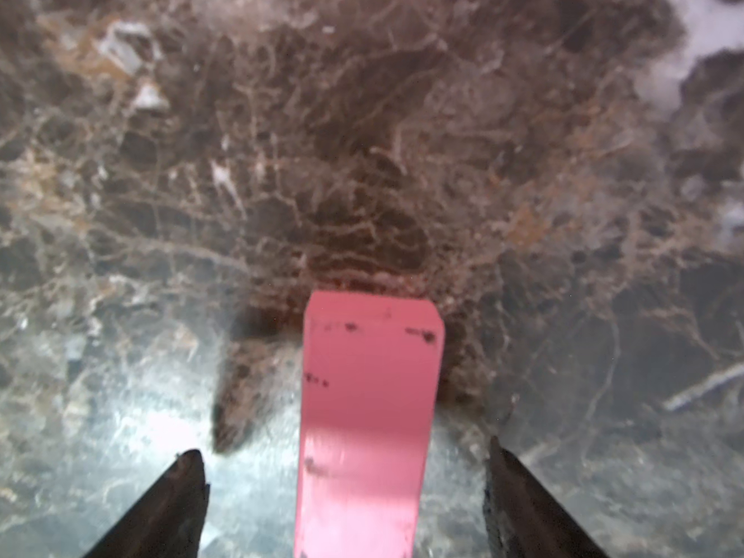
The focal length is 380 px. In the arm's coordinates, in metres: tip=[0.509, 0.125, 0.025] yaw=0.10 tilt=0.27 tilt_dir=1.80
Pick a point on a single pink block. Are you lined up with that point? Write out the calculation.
Single pink block: at (368, 417)
Where the gripper would land: (344, 467)
Error right in the picture ≈ 0.005 m
Error up in the picture ≈ 0.020 m
Picture right, in the arm's axes = (cos(yaw), sin(yaw)) = (cos(0.10), sin(0.10)) = (0.995, 0.100)
Picture up, in the arm's axes = (-sin(yaw), cos(yaw)) = (-0.100, 0.995)
Move = error right * picture right + error up * picture up = 0.005 * (0.995, 0.100) + 0.020 * (-0.100, 0.995) = (0.003, 0.020) m
Target = tip + move = (0.509, 0.125) + (0.003, 0.020) = (0.512, 0.145) m
Length of the move = sqrt(0.003^2 + 0.020^2) = 0.02022 m
Lined up (within 0.02 m)? 0.02022 >= 0.02, so no
